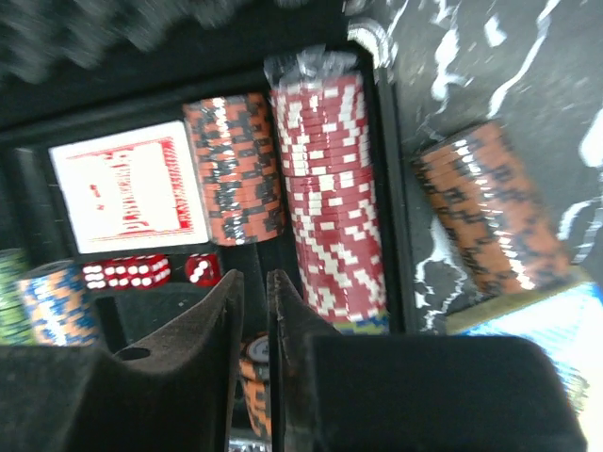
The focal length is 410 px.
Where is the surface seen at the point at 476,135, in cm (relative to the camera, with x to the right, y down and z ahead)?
(6.7, -3.5, 16.2)

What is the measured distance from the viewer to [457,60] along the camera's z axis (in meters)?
0.190

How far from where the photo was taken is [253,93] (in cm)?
18.1

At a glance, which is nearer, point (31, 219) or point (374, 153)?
point (374, 153)

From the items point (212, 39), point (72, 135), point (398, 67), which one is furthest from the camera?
point (72, 135)

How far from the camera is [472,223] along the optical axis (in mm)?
170

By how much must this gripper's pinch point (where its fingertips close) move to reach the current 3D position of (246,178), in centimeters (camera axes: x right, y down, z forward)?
(-0.7, -4.1, 3.6)

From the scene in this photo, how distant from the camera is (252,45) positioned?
6.77 inches

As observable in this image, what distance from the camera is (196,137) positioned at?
0.184 metres

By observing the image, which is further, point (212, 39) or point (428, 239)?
point (428, 239)

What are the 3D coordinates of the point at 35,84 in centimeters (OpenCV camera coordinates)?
(-13.8, -7.3, 20.1)

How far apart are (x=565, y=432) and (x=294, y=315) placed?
0.069m

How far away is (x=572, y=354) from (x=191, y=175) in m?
0.199

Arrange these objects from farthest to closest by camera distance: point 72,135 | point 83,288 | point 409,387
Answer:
point 83,288, point 72,135, point 409,387

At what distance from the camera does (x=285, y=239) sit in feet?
0.685

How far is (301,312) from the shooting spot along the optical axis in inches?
3.95

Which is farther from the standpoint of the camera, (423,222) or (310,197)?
(423,222)

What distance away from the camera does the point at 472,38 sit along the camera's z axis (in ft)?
0.610

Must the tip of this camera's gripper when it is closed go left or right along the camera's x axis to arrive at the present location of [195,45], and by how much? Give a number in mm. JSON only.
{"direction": "left", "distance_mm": 29}

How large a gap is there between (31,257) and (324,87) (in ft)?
0.748

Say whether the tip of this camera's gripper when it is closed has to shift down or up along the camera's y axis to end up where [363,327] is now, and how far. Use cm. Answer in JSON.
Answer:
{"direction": "down", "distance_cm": 2.7}

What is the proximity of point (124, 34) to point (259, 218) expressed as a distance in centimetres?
10.0

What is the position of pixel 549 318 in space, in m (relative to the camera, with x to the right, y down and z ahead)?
(0.110, 0.041, 0.188)

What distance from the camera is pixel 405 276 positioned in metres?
0.187

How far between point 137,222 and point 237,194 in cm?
7.9

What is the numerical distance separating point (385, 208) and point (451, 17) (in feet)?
0.294

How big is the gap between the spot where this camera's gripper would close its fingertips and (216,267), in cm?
8.1
